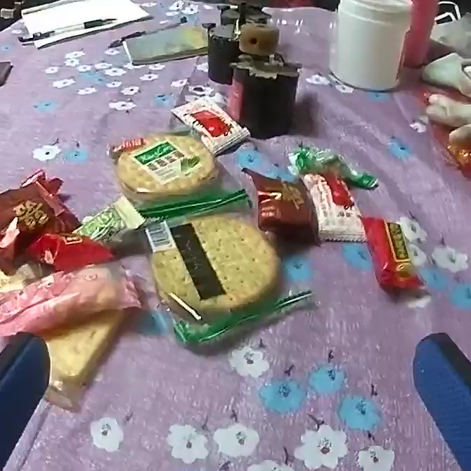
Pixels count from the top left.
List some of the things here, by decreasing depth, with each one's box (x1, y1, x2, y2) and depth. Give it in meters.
- green candy wrapper: [290, 144, 378, 189], 0.319 m
- dark red snack bag: [322, 172, 355, 208], 0.303 m
- round cracker package: [110, 129, 250, 220], 0.299 m
- dark red snack bag: [243, 169, 317, 243], 0.270 m
- green candy wrapper: [75, 197, 145, 243], 0.262 m
- dark red snack bag: [362, 217, 423, 291], 0.253 m
- round cracker package: [146, 214, 312, 346], 0.239 m
- dark red snack bag: [26, 233, 115, 271], 0.237 m

